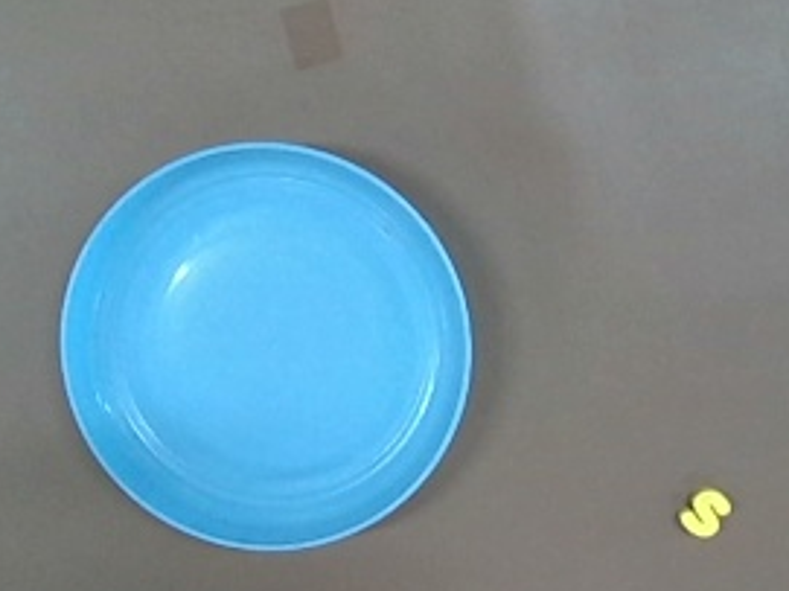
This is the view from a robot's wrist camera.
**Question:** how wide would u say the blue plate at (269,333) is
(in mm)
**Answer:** 195 mm

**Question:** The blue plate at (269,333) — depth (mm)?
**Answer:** 559 mm

